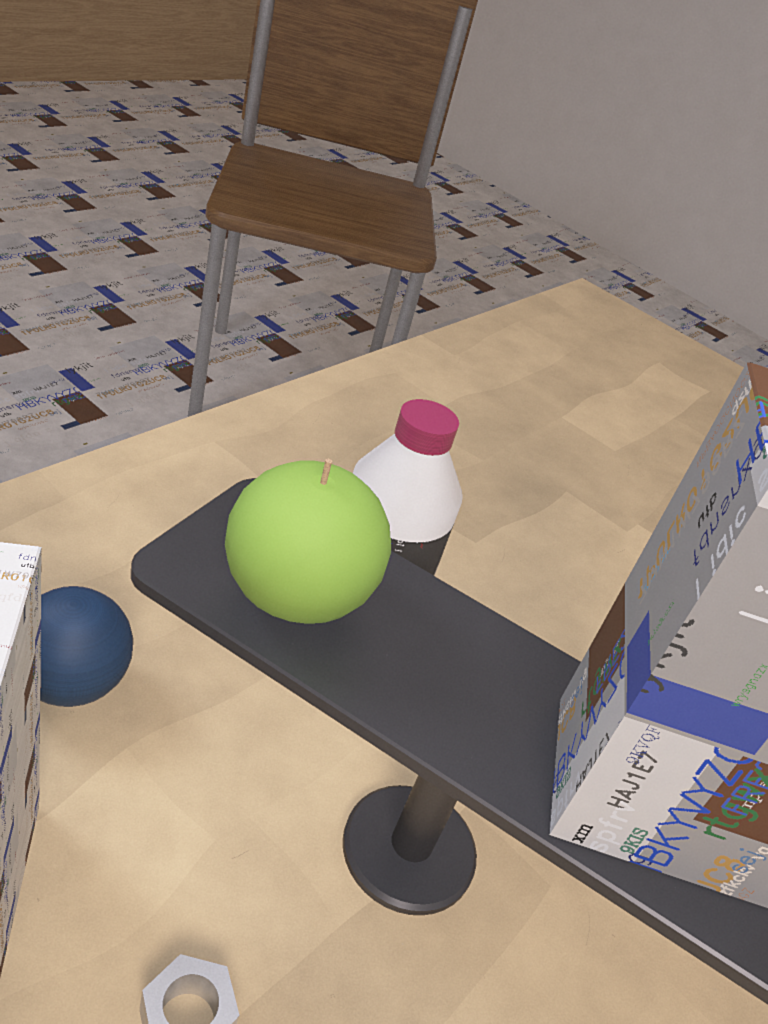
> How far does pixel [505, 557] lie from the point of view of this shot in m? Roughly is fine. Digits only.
0.61
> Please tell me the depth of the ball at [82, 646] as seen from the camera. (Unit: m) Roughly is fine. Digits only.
0.41
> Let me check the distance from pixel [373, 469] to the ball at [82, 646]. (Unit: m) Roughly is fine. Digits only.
0.16
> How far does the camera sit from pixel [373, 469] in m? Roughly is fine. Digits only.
0.47
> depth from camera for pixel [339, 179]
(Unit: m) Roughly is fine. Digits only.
1.95
